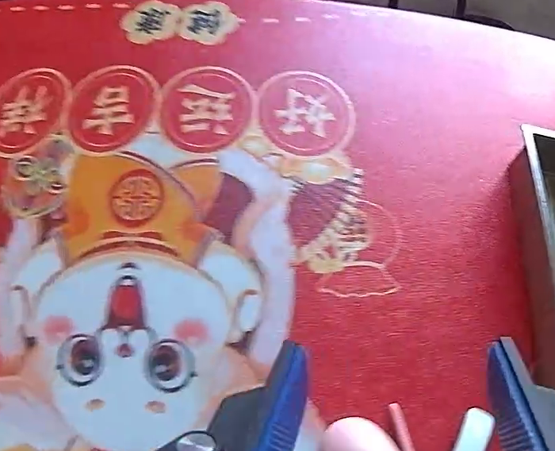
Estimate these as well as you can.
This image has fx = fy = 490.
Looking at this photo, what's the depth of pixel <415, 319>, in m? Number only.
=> 0.289
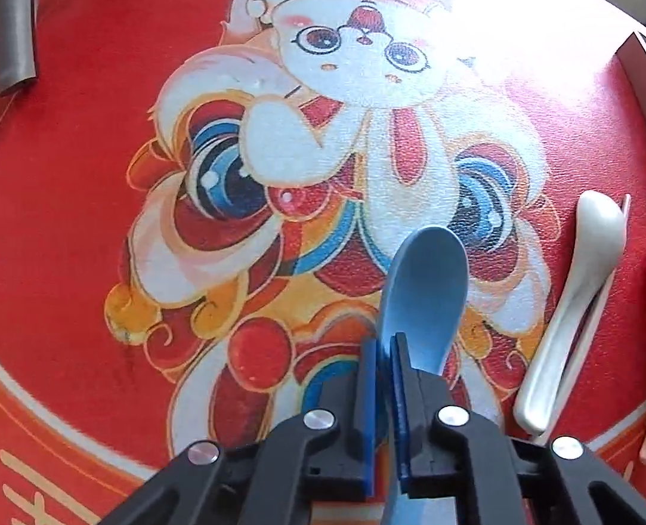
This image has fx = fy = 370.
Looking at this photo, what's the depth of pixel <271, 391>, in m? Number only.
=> 0.128
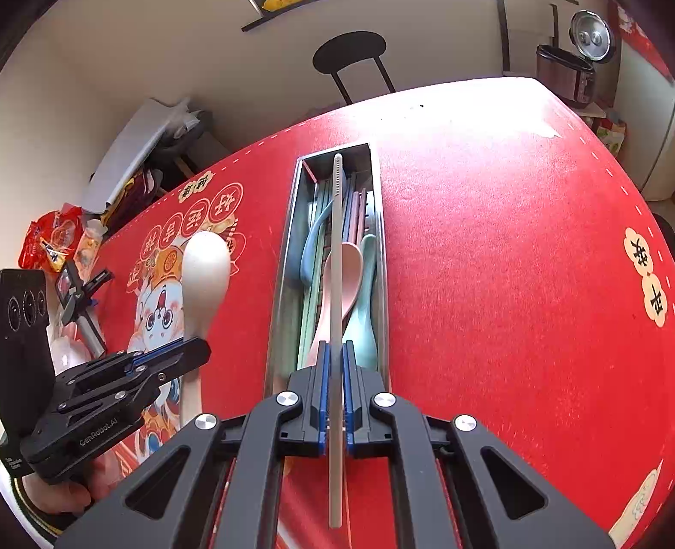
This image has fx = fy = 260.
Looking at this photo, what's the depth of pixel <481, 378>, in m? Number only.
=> 0.173
